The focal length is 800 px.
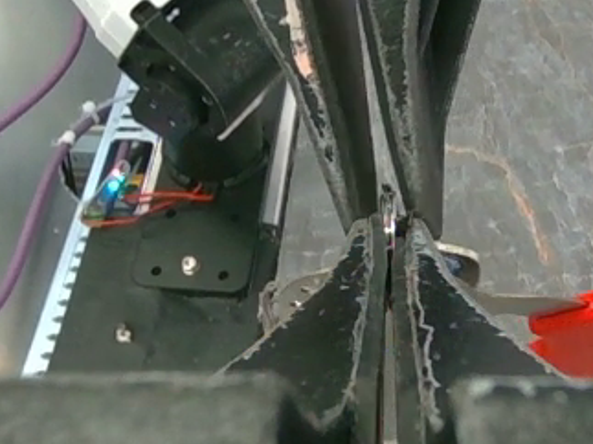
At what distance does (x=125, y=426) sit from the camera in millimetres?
35

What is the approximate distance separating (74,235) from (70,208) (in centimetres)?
2.2

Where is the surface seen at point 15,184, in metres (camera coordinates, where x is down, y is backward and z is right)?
(-0.026, -0.539, -0.178)

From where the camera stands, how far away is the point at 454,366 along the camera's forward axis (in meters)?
0.081

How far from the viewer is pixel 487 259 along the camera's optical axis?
0.485m

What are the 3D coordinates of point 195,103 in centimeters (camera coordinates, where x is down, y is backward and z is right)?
(-6.1, -41.3, -5.0)

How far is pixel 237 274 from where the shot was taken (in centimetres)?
48.4

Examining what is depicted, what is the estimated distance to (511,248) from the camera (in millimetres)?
488

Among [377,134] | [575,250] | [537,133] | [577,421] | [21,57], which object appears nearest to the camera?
[577,421]

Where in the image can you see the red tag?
(582, 336)

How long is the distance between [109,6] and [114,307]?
0.177 metres

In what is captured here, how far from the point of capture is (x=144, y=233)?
0.502 m

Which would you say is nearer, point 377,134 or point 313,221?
point 377,134

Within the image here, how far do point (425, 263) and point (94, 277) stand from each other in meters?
0.403

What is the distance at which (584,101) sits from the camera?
54.1 centimetres

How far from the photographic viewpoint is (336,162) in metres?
0.163

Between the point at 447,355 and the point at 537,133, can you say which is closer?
the point at 447,355

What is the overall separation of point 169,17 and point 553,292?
271 millimetres
